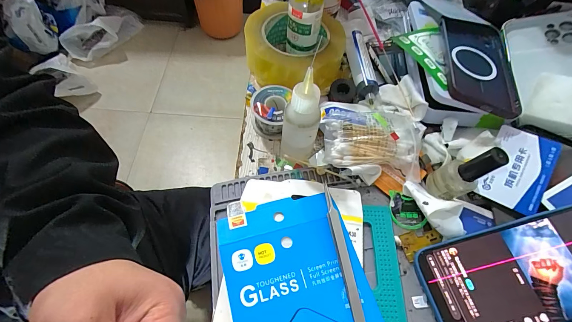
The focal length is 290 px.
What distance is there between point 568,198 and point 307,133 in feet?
0.803

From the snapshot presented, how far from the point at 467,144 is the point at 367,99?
0.115 metres

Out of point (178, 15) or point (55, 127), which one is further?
point (178, 15)

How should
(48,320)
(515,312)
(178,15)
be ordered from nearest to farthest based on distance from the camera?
(48,320)
(515,312)
(178,15)

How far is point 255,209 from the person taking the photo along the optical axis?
0.274m

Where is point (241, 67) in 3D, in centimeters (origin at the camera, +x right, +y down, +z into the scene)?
(-22.4, -47.1, 146.2)

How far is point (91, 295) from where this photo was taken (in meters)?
0.161

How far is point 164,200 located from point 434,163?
0.424 meters

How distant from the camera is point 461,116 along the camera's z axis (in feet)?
1.027

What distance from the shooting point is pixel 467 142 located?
0.993 feet

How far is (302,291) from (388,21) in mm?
387

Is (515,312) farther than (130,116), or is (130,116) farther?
(130,116)

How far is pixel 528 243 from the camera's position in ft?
0.800

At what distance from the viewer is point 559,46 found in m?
0.342

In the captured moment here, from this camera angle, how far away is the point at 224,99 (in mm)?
1284

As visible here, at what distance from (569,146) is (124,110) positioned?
53.81 inches

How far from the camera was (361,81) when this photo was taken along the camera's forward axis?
33.9 centimetres

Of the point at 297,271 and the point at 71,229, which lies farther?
the point at 297,271

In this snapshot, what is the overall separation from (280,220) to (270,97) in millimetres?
136

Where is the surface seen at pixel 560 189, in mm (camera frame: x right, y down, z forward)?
(255, 26, 267)

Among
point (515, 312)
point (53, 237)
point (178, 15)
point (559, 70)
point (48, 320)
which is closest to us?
point (48, 320)

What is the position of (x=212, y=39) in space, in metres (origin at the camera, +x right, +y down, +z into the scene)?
(-0.384, -0.636, 1.518)

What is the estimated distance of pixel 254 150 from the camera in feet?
1.056
